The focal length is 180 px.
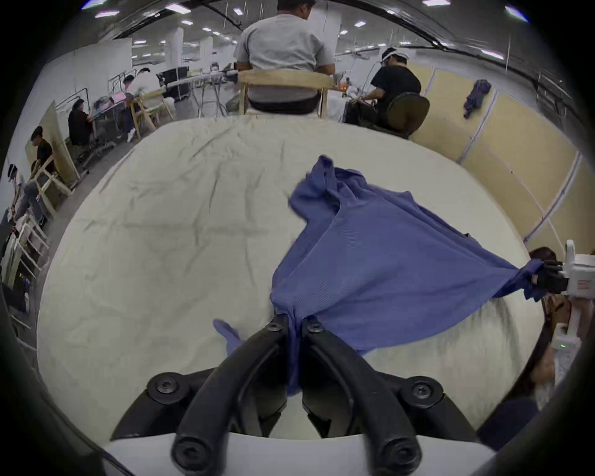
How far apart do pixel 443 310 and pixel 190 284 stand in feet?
1.119

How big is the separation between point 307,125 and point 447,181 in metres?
0.621

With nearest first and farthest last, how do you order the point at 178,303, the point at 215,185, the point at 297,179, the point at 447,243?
1. the point at 178,303
2. the point at 447,243
3. the point at 215,185
4. the point at 297,179

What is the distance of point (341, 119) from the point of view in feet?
4.972

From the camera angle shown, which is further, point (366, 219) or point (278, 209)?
point (278, 209)

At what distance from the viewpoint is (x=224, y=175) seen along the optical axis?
13.31 inches

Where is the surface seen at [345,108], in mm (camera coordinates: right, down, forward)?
(485, -1318, 1429)

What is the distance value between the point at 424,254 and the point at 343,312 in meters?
0.163

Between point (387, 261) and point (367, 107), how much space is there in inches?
63.21

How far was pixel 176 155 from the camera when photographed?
388mm

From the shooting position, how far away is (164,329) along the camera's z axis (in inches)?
6.22

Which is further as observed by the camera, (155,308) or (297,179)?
(297,179)

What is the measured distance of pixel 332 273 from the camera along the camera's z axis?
0.602ft

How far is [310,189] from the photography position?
0.318m

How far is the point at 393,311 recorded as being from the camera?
17.1 cm

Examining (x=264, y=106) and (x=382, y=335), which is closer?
(x=382, y=335)

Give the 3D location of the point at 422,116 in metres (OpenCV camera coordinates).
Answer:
(1.044, -1.022, 0.987)

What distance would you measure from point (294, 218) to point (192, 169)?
284 millimetres

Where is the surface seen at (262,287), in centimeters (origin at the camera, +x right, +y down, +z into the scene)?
(-4.4, 6.1, 21.2)

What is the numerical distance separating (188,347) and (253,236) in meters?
0.176

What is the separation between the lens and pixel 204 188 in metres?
0.308

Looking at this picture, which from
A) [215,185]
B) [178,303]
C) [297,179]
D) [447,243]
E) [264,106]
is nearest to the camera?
[178,303]

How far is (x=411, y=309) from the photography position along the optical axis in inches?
6.83
